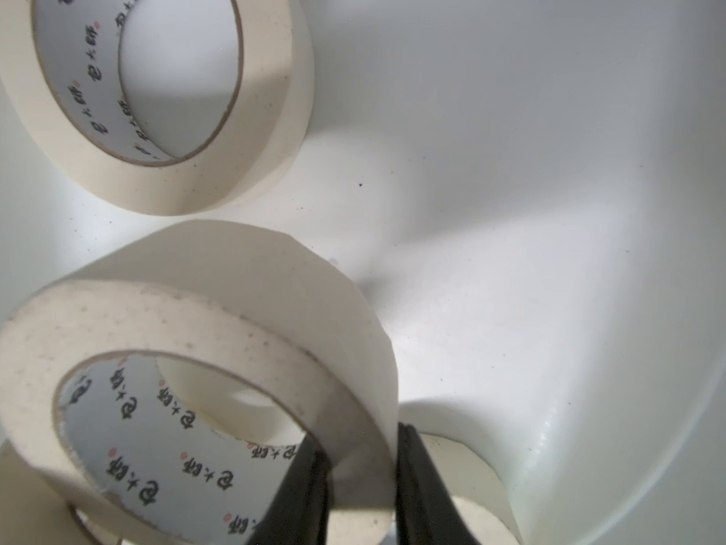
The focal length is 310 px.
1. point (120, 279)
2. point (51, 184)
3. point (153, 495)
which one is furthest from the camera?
point (51, 184)

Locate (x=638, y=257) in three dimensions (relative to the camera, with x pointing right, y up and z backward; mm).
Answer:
(139, 7, -152)

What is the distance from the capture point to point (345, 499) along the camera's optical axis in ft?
0.285

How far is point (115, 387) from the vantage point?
11.5cm

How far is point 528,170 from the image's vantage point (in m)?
0.147

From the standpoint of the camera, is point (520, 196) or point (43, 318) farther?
point (520, 196)

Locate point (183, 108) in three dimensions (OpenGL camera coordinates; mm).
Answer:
(-91, 77, -154)

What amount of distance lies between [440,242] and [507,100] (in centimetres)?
6.9

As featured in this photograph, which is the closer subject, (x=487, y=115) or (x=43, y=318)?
(x=43, y=318)

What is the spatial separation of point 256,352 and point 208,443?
91 millimetres

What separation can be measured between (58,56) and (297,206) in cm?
11.3

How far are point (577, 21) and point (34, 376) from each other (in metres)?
0.231

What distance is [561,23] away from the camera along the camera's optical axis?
13.2 cm

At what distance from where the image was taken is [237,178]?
12.8 cm

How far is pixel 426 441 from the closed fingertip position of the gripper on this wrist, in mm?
103

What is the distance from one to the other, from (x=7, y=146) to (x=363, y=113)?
0.632ft

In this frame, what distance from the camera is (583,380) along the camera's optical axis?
0.166 metres

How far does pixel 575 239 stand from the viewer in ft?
0.500

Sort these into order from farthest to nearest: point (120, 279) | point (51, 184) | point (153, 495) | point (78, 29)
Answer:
point (51, 184) → point (78, 29) → point (153, 495) → point (120, 279)

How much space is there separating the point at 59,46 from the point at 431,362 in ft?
0.730

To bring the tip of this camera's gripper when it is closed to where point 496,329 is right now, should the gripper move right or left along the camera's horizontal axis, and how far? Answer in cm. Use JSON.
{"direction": "right", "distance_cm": 7.1}

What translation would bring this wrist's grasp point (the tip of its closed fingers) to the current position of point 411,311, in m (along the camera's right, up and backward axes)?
(0.025, 0.029, -0.074)

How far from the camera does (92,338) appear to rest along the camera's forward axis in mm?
79

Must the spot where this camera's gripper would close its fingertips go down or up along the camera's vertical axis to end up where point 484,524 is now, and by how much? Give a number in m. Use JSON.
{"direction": "down", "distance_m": 0.072}

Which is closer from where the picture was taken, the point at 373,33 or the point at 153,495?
the point at 153,495

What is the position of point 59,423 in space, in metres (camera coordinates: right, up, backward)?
(-0.093, -0.043, -0.096)

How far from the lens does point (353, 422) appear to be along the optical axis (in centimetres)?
8.0
